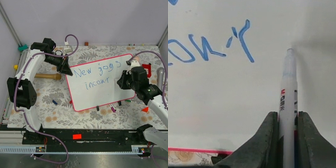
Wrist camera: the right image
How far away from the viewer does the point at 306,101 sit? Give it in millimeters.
229 millimeters
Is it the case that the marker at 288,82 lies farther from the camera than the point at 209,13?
no
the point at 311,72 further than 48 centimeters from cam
no
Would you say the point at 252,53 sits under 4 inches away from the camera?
no
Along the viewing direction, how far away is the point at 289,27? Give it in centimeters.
18.1 centimeters
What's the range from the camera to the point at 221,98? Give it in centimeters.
25.5 centimeters
